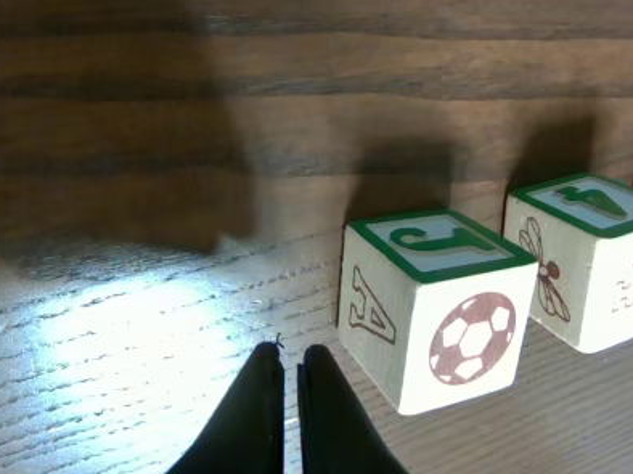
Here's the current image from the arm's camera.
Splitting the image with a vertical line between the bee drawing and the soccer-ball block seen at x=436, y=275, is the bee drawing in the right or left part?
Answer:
Right
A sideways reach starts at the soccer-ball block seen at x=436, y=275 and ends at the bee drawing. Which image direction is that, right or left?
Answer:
Right
